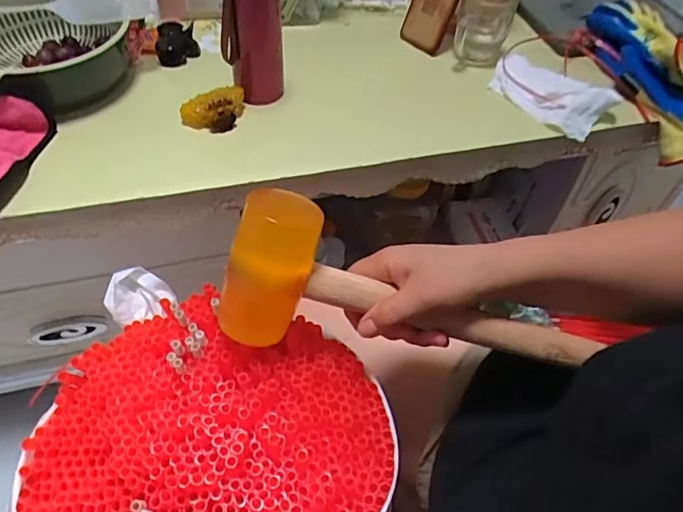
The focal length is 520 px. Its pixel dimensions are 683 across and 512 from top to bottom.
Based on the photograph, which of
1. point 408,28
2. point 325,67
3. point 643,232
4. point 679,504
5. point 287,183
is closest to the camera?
point 679,504

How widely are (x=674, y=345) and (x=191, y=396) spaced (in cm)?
33.4

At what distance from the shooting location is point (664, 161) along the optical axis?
0.774 metres

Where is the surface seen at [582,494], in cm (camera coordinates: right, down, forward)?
(14.5, 14.5, 32.3)

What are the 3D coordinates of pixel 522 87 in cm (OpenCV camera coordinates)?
(26.2, -24.5, 76.9)

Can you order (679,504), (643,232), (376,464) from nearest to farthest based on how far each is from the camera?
(679,504)
(376,464)
(643,232)

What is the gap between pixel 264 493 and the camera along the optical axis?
0.369 metres

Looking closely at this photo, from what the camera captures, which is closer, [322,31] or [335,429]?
[335,429]

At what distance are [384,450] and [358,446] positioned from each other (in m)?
0.020

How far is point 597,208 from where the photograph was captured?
0.946m

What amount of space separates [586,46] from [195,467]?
2.820 ft

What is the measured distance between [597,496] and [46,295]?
687mm

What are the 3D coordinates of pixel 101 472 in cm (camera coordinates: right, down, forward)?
(-18.6, 16.7, 38.8)

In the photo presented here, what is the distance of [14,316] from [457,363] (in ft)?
2.015

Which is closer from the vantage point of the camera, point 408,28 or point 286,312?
point 286,312

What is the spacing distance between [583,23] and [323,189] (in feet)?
1.979

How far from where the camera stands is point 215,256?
71.8 centimetres

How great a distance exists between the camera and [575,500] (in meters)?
0.328

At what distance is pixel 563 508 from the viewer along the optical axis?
0.336 metres

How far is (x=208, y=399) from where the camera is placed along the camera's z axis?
394mm

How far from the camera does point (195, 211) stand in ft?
2.049

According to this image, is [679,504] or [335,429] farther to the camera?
[335,429]

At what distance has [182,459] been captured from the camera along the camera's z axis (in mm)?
374
